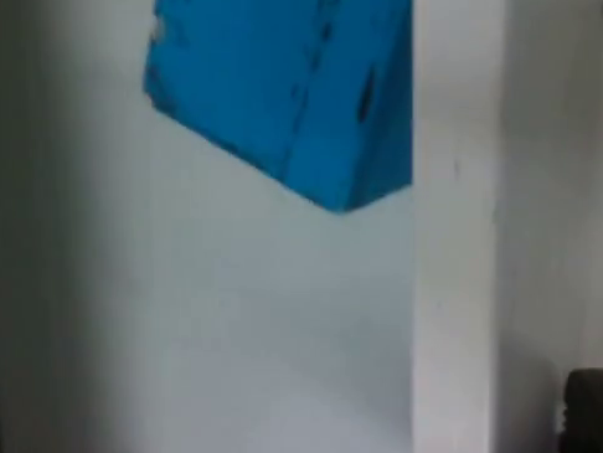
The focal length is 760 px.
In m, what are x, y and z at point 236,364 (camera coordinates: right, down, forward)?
(-0.019, 0.040, 0.222)

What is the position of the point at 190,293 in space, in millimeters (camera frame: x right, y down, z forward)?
(-33, 20, 225)

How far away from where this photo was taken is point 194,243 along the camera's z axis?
0.22 m

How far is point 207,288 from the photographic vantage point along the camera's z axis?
22.1 cm

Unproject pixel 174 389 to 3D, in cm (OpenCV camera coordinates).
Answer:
(-3.9, 5.0, 23.8)

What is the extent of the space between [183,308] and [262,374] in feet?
0.10

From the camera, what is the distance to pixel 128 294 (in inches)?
9.36

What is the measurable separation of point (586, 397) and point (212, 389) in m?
0.14

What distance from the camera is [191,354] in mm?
230

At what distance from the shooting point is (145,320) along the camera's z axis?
0.24 metres

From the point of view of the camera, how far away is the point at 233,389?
0.23 m

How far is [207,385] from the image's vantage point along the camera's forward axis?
23.0 centimetres

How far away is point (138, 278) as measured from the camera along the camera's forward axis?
0.768 feet

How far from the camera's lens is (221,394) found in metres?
0.23
